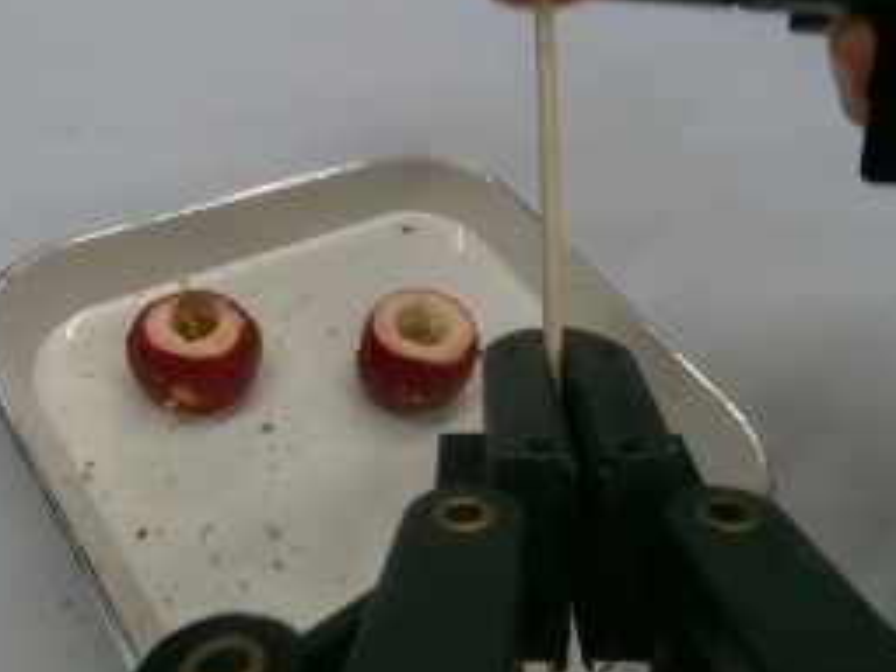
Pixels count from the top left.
The span of the red cored fruit @ (197, 337) from edge to edge is 0.029 meters.
